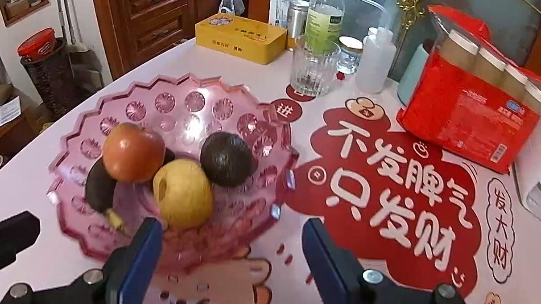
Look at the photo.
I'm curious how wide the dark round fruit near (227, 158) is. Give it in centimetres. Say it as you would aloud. Six centimetres
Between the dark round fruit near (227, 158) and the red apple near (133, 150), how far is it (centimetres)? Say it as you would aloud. Ten centimetres
